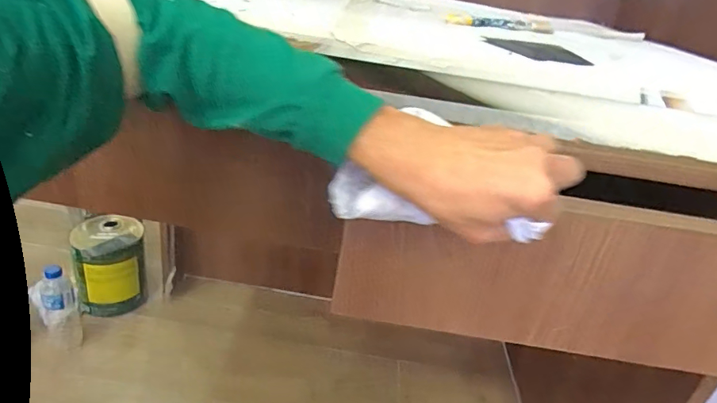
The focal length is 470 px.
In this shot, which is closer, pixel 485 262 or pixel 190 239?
pixel 485 262

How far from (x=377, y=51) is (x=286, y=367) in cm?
88.9

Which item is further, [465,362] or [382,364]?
[465,362]

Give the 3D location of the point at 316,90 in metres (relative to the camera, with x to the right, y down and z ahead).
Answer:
(-0.028, -0.074, 0.310)

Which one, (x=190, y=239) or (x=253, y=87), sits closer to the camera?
(x=253, y=87)

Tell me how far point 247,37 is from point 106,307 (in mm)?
1043

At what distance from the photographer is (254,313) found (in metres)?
1.220

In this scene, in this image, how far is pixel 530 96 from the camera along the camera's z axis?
423mm

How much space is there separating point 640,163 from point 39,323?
3.937ft

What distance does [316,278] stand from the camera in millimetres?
1329

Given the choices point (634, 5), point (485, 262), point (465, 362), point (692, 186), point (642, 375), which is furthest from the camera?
point (465, 362)

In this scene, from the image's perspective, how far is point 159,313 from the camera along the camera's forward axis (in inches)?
45.70

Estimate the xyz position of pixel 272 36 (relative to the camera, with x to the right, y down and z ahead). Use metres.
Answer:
(-0.061, -0.117, 0.332)

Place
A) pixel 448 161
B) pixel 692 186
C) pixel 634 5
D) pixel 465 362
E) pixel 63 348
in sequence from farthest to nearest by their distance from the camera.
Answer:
pixel 465 362, pixel 63 348, pixel 634 5, pixel 692 186, pixel 448 161

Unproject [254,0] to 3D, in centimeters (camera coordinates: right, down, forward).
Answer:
(-13.1, -25.2, 58.9)

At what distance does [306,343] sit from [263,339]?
106 millimetres

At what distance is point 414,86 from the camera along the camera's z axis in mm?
425

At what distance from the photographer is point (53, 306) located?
3.205 feet

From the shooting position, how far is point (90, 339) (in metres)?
1.082

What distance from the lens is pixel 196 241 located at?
131.0 cm

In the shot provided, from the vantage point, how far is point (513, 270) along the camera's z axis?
40.3 cm

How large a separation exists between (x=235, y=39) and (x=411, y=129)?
0.134 metres

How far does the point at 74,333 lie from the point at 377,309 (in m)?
0.955
